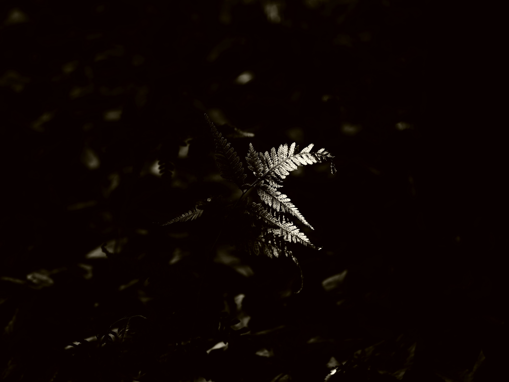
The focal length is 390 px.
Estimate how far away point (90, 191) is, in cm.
66.2
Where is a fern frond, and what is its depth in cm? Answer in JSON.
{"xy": [290, 160], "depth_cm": 48.5}
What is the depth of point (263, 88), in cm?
66.8
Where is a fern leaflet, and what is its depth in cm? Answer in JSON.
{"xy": [227, 158], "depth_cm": 48.6}
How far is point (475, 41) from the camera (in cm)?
64.4
